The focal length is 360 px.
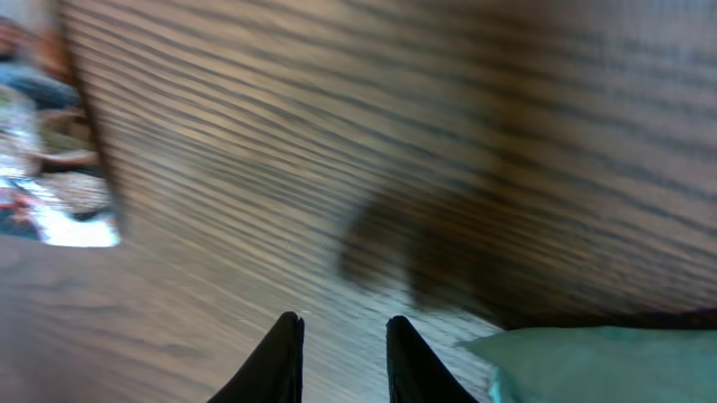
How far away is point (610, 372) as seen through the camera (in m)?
0.087

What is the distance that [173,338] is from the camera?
15.6cm

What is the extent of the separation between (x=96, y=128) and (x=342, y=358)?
0.118 m

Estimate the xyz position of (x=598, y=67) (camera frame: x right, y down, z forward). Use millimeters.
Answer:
(47, -25, 69)

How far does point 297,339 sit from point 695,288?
86 mm

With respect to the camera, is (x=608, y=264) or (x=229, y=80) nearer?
(x=608, y=264)

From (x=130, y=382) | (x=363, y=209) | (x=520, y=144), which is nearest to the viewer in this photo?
(x=520, y=144)

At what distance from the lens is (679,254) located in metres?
0.074

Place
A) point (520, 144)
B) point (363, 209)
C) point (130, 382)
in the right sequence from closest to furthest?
point (520, 144)
point (363, 209)
point (130, 382)

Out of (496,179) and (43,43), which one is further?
(43,43)

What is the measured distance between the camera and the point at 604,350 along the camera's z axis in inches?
3.40

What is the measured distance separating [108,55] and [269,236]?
3.05 inches

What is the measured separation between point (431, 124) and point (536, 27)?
1.09 inches

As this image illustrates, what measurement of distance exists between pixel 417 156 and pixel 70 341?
0.219 meters

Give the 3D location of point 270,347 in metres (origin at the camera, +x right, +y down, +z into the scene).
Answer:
(-0.017, 0.030, 0.073)

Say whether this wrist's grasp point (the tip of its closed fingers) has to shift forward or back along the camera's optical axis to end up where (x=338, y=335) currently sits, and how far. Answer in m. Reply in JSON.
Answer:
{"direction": "forward", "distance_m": 0.023}

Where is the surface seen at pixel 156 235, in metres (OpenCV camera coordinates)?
(-0.075, 0.014, 0.136)

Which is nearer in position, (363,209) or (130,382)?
(363,209)

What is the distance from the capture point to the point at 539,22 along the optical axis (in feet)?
0.230

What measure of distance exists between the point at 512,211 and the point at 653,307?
37mm

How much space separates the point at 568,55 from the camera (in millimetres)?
70

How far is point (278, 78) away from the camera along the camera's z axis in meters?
0.095

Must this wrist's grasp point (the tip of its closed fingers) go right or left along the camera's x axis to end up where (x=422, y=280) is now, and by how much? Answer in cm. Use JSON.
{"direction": "right", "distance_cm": 1.9}

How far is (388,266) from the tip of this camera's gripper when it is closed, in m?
0.020

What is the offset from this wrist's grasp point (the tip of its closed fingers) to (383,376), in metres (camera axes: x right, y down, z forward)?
(0.009, 0.023, 0.022)

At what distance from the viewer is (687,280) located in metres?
0.075

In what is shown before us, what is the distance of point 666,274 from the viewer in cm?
7.7
